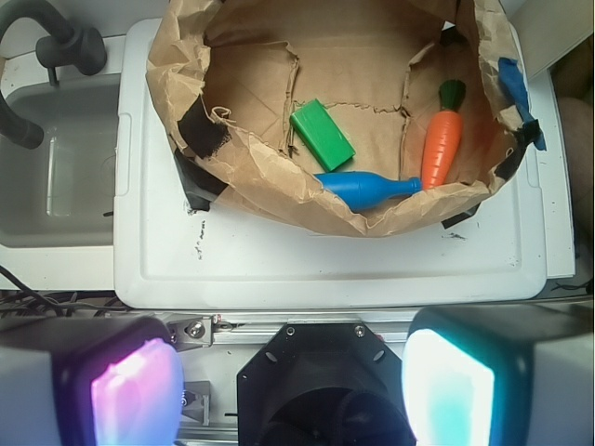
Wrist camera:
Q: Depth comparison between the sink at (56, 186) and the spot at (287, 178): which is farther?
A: The sink at (56, 186)
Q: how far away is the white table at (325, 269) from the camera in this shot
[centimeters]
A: Roughly 28.2 centimetres
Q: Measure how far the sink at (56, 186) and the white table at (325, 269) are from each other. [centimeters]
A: Roughly 32.3 centimetres
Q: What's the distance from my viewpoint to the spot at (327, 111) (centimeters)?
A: Roughly 29.0 centimetres
